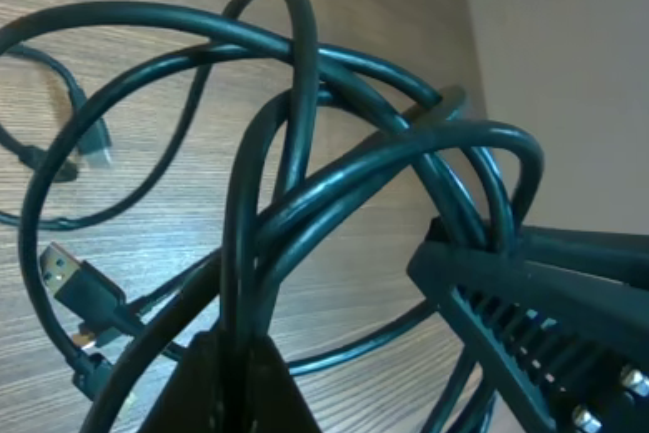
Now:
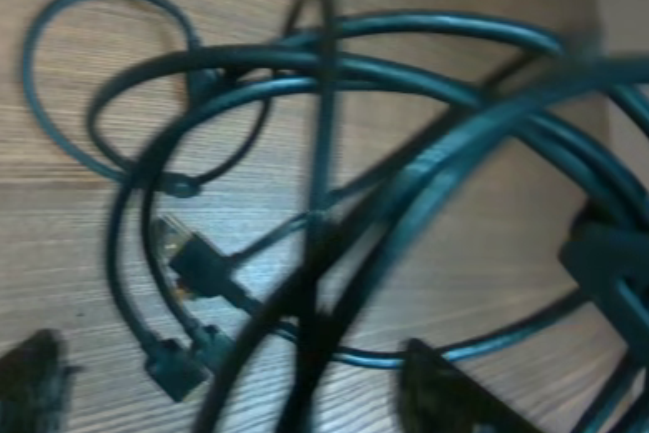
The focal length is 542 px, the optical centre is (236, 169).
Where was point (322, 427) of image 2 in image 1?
out of view
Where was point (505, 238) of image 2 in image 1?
[403, 253]
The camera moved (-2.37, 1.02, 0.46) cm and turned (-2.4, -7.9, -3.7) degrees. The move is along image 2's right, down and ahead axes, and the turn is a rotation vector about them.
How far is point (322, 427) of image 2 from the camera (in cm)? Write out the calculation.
Same point in image 1: out of view, so can't triangulate
Depth ≈ 39.2 cm
